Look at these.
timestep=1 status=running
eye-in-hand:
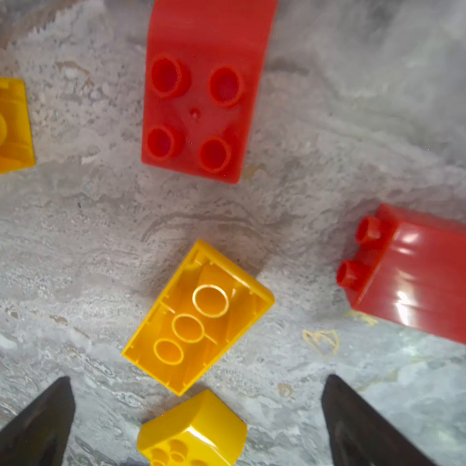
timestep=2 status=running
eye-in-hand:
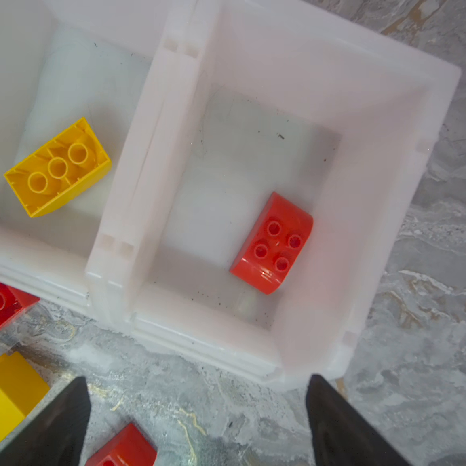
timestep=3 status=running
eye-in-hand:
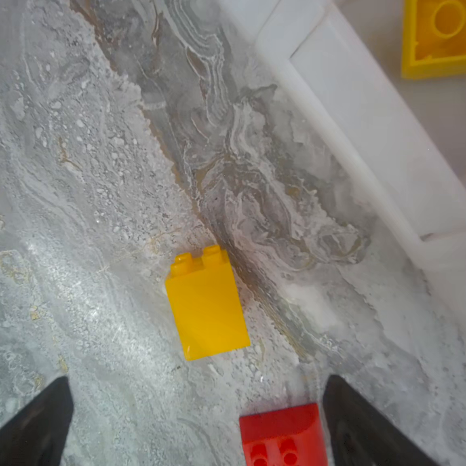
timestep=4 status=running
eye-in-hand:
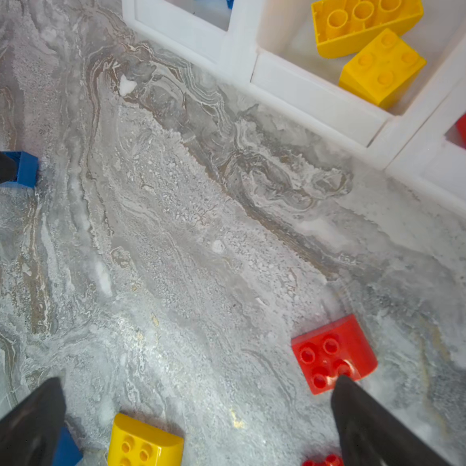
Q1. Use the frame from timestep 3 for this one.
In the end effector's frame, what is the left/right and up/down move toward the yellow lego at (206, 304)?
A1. That's 0.7 centimetres right and 0.4 centimetres up.

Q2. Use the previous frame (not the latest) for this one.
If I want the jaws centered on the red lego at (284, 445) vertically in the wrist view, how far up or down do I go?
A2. Offset is 7.4 centimetres down.

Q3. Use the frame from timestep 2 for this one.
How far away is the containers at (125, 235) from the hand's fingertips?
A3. Close to 6.7 centimetres.

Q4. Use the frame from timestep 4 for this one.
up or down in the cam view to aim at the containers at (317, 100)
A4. Up, in the image.

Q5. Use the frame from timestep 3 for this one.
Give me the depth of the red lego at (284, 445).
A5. It's 14.9 centimetres away.

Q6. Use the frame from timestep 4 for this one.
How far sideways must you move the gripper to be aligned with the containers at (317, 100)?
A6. Roughly 8.1 centimetres right.

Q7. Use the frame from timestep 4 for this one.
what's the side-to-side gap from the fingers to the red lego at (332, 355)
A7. Probably 9.1 centimetres right.

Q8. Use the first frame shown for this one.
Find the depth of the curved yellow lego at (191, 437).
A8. Looks like 13.6 centimetres.

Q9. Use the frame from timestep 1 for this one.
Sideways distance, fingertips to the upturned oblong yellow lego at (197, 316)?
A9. Approximately 0.2 centimetres right.

